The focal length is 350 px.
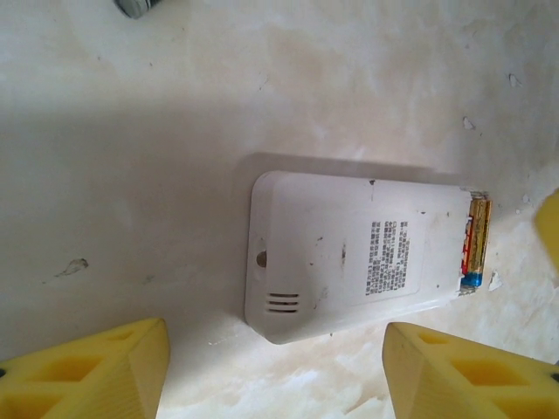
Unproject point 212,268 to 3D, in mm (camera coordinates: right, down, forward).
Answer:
(-18, 17, 104)

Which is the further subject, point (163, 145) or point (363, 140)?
point (363, 140)

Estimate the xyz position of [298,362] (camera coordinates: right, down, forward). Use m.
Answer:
(0.009, 0.055, 0.126)

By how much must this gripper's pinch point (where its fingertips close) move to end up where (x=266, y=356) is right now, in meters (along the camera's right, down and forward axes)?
(-0.003, 0.016, 0.025)

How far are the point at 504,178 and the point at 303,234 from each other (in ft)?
0.515

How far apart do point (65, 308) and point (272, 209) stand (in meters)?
0.059

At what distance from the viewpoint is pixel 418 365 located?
2.89 inches

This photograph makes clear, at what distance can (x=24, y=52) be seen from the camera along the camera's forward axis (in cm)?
7.5

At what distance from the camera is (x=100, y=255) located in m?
0.087

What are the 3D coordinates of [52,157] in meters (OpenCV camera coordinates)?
(-0.052, -0.013, 0.080)

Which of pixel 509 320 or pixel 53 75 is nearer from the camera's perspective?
pixel 53 75

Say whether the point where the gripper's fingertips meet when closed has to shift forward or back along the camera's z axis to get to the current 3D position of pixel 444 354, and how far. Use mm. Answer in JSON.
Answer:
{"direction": "back", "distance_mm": 22}

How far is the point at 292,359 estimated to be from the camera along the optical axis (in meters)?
0.124

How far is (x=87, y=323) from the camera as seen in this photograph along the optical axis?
0.286ft

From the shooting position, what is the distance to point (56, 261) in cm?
8.2

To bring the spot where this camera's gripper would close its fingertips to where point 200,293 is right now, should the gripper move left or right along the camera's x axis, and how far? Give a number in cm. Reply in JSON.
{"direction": "left", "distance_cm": 2.3}

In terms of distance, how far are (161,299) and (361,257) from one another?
0.209ft

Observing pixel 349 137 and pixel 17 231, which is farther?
pixel 349 137

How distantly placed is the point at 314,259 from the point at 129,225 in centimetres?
5.4

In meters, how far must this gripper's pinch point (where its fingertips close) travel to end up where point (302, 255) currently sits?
0.025

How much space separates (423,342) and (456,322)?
12.8 cm

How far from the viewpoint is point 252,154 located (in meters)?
0.108

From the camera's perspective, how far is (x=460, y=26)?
159 mm

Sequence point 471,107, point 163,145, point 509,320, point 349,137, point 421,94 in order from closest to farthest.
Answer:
1. point 163,145
2. point 349,137
3. point 421,94
4. point 471,107
5. point 509,320

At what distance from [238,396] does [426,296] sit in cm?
8.1

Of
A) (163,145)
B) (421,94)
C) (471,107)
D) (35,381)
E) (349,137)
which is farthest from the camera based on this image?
(471,107)

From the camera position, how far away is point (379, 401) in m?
0.154
